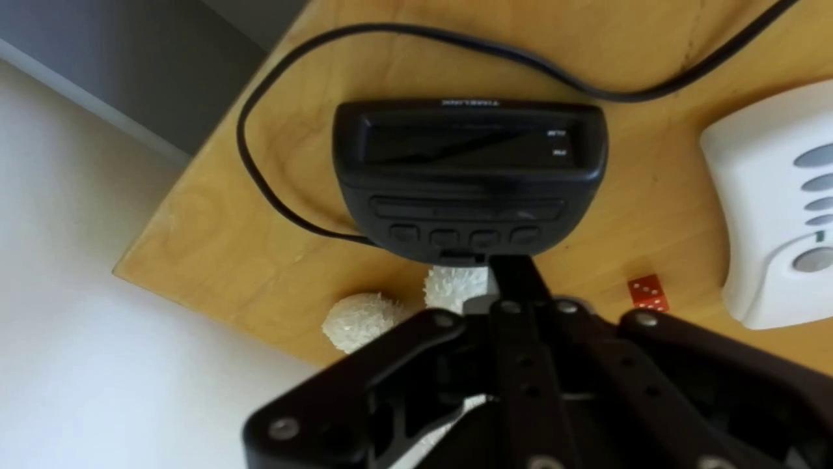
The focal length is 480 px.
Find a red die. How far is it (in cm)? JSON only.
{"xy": [648, 293], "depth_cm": 25.3}
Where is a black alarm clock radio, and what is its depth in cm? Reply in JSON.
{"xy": [468, 185], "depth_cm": 16.1}
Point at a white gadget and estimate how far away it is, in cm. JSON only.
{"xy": [781, 208], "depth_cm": 17.6}
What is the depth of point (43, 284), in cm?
30.2
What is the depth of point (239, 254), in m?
0.259
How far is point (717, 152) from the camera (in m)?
0.177
